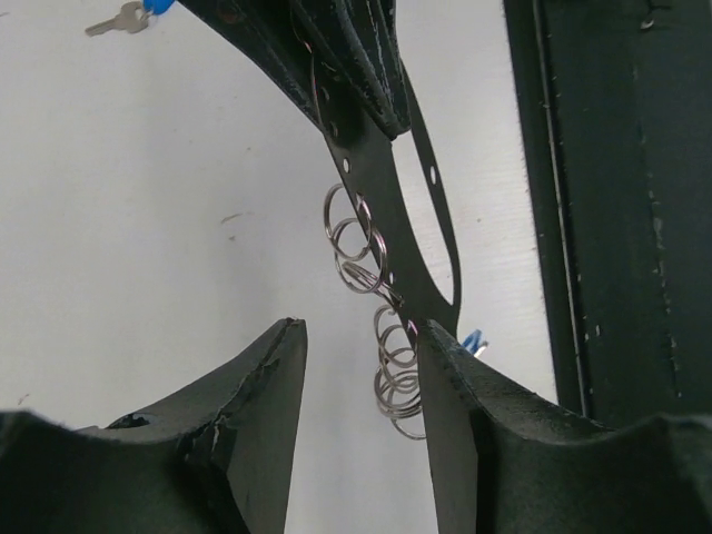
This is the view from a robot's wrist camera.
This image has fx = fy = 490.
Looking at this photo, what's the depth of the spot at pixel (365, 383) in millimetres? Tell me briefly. The depth is 362 mm.
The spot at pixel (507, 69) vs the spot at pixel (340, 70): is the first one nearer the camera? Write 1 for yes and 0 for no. 0
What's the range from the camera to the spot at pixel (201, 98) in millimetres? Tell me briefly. Approximately 388 mm.
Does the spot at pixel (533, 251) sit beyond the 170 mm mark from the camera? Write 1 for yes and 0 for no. 1
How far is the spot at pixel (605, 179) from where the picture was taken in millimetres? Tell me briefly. Approximately 366 mm.
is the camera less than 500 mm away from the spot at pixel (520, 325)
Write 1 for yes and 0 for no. 1
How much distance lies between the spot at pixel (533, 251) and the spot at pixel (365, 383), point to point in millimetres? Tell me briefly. Somewhere around 161 mm.
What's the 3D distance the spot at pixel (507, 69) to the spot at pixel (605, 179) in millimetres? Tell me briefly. Looks like 114 mm.
